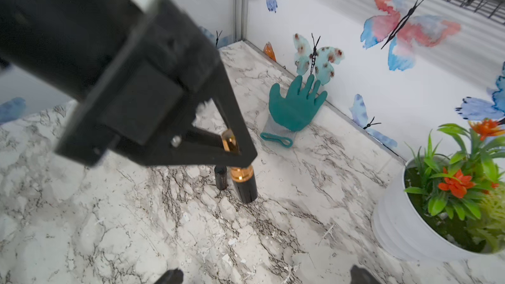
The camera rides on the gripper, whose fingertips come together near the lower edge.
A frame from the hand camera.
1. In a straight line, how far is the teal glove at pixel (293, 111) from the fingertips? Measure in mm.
406 mm
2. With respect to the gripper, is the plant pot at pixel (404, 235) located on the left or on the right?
right
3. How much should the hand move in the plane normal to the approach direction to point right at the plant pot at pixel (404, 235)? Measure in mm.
right by 184 mm / down by 112 mm
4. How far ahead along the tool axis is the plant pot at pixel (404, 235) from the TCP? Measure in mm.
144 mm
